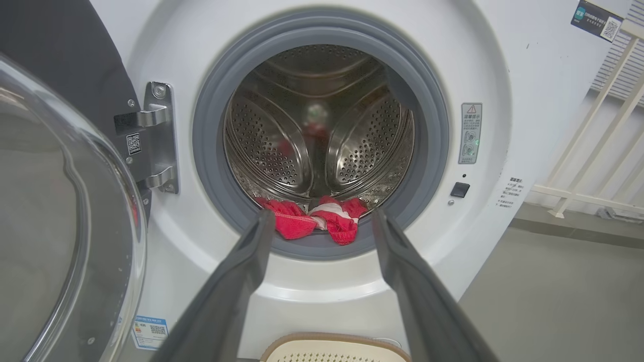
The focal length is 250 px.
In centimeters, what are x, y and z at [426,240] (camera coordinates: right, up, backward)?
(16.8, -7.5, -39.4)

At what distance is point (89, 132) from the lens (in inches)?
5.09

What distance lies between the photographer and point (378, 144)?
2.081ft

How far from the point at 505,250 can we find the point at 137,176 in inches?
55.35

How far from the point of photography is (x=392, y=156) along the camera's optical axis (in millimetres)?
636

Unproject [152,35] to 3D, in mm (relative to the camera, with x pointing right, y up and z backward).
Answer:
(-173, 162, -239)

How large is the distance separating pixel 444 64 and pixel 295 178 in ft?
1.701

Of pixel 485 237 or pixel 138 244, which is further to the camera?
pixel 485 237

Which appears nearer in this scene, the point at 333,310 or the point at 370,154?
the point at 333,310

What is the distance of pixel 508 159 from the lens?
314mm

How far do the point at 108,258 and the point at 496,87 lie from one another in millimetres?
436

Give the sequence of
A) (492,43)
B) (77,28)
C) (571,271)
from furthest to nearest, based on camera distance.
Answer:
(571,271) → (492,43) → (77,28)

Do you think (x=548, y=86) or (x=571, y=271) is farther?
(x=571, y=271)

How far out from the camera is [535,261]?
1.093 meters

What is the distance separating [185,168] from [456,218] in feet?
1.305

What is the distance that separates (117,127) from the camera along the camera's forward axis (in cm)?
22.6

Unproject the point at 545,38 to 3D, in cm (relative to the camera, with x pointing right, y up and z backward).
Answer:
(24.2, 16.9, -24.9)

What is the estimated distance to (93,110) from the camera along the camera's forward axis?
7.57 inches

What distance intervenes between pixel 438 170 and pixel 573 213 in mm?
1686

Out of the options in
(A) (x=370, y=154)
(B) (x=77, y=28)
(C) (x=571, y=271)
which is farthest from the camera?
(C) (x=571, y=271)

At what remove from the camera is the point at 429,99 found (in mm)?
288

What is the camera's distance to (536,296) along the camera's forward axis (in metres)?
0.884

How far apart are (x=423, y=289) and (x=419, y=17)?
29.2cm
